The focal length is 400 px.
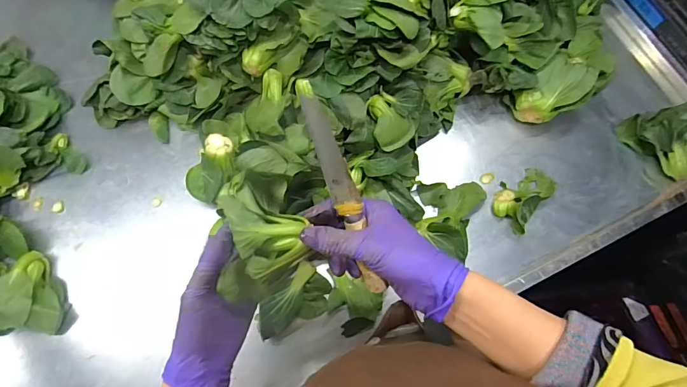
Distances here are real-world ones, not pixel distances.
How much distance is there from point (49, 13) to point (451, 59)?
74.9cm

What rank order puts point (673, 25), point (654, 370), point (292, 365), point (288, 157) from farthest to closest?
point (673, 25) > point (292, 365) > point (288, 157) > point (654, 370)

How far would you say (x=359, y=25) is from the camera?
1.671ft

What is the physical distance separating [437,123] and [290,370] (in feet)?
1.423

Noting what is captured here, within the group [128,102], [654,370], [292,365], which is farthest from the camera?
[128,102]

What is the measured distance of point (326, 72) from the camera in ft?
1.815

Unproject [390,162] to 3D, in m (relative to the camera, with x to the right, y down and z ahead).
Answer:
(0.068, -0.045, 0.574)

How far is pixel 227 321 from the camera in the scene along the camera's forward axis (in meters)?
0.388

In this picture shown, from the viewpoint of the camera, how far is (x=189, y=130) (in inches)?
25.69

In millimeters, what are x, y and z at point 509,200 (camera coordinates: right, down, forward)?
(253, 10, 604)

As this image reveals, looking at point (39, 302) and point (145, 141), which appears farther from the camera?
point (145, 141)

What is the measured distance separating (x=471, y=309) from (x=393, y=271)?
71 millimetres

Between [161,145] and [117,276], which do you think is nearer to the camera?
[117,276]

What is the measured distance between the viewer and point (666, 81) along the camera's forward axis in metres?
0.698

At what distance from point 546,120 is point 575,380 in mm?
450

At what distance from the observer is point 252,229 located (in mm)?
347

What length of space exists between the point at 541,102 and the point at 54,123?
778mm

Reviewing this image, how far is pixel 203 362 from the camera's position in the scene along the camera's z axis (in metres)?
0.375

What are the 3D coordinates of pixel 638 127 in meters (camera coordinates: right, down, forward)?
(0.472, -0.105, 0.633)

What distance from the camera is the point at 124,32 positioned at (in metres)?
0.591

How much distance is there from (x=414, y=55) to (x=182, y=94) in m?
0.362

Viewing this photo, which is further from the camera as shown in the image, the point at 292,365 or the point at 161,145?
the point at 161,145

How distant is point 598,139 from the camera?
658mm
